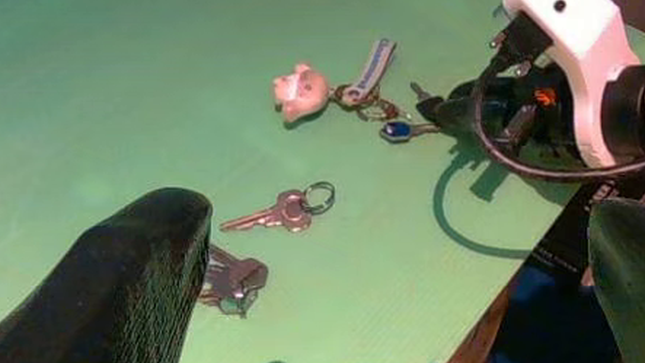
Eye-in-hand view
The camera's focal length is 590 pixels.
will need to grip the pink figure charm, how wide is it 3.5 cm, roughly.
Please tell me the depth of the pink figure charm as seen from the camera. Roughly 38.5 cm.
